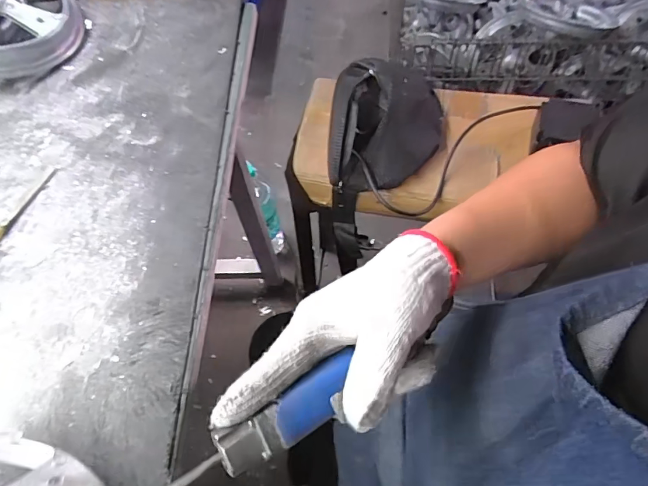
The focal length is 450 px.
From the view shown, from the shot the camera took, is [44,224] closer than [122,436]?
No

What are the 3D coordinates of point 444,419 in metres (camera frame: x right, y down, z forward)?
(0.092, 0.135, 0.342)

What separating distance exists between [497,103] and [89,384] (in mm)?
652

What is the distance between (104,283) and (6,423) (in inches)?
5.14

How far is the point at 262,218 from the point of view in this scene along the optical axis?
1.07 metres

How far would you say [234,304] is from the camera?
118.0 cm

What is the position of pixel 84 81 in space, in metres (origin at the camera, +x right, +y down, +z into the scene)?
(-0.301, -0.203, 0.562)

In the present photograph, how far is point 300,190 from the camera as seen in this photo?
0.65m

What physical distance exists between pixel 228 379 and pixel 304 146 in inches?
27.71

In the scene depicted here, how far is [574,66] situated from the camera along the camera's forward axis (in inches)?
40.94

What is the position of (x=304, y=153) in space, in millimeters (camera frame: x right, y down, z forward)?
(-28, -127, 631)

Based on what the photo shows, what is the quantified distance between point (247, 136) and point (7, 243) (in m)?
1.15

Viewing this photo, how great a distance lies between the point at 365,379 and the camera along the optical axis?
25.7 cm

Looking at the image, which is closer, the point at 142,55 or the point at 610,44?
the point at 142,55

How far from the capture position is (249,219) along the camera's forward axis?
1.04 m

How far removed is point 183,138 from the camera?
1.648ft

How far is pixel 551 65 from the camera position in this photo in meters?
1.05

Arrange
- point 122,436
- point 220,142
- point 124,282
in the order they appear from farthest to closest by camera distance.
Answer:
point 220,142, point 124,282, point 122,436

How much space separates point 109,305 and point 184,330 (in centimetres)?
7.6

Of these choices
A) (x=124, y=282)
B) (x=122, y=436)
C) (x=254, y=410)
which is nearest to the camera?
(x=254, y=410)

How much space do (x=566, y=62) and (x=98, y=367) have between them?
3.726 ft

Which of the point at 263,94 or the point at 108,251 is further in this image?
the point at 263,94

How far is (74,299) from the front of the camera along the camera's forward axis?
40.7cm
